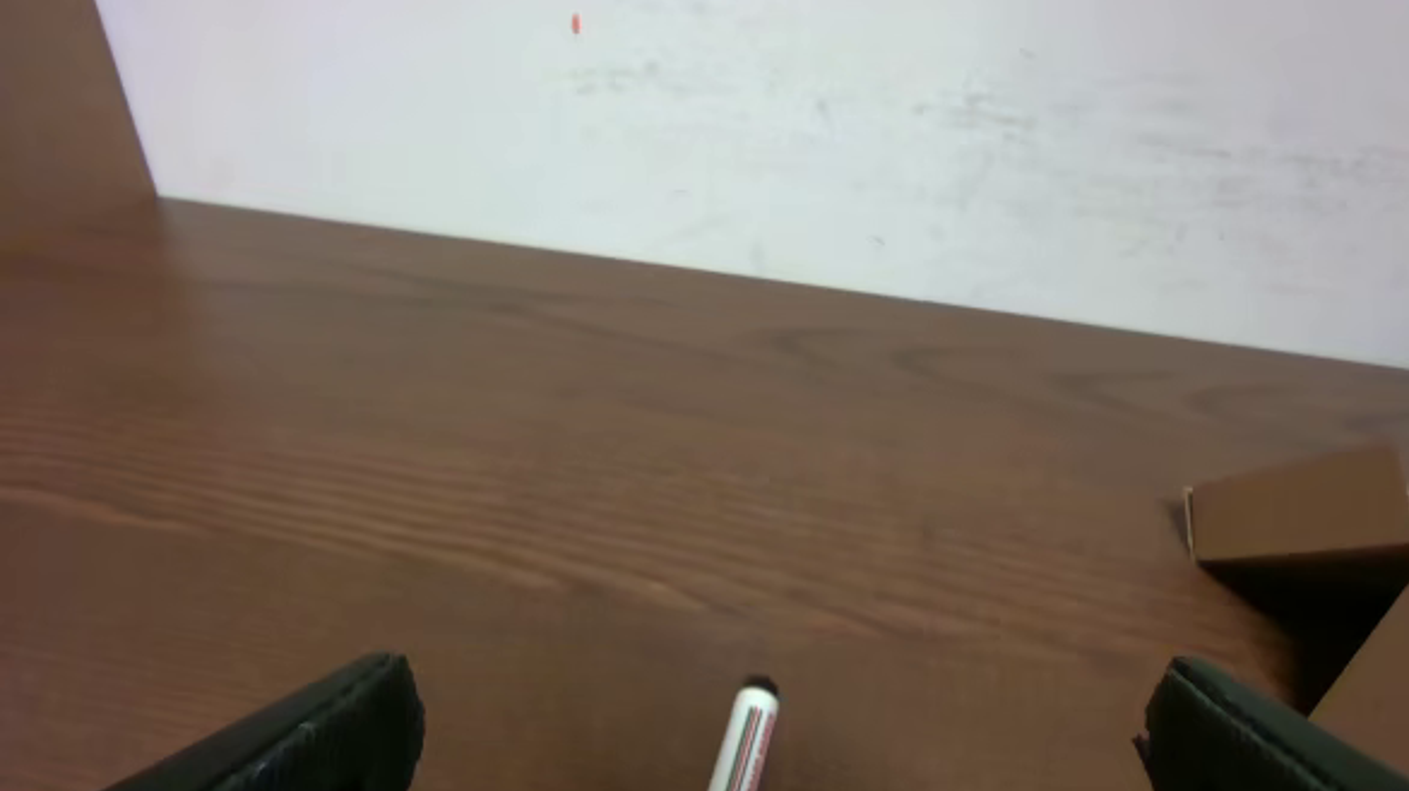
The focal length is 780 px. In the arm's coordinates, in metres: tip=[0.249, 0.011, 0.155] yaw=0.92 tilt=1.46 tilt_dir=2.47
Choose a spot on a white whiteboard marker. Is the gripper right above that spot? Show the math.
White whiteboard marker: pixel (756, 708)
Spot straight below the gripper: below the image
Gap right in the image ≈ 0.010 m
Gap up in the image ≈ 0.112 m
Image right, in the arm's axes = (cos(yaw), sin(yaw)) = (cos(0.92), sin(0.92)) = (0.606, 0.796)
Image up, in the arm's axes = (-sin(yaw), cos(yaw)) = (-0.796, 0.606)
Move = gap right × image right + gap up × image up = 0.010 × (0.606, 0.796) + 0.112 × (-0.796, 0.606) = (-0.083, 0.076) m
Target = tip + move = (0.249, 0.011) + (-0.083, 0.076) = (0.166, 0.087) m
Distance to move = √((-0.083)² + 0.076²) = 0.113 m
Lined up (within 0.02 m)? 0.113 ≥ 0.02, so no
